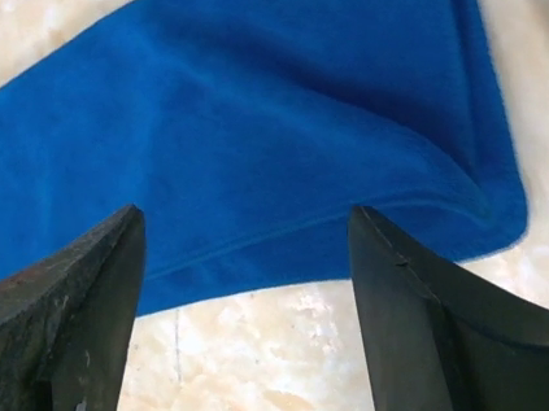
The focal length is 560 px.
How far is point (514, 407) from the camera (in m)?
0.056
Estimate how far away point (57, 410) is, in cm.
8.2
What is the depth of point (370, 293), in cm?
12.1
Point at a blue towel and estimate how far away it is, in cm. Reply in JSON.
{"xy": [277, 95], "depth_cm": 25.7}
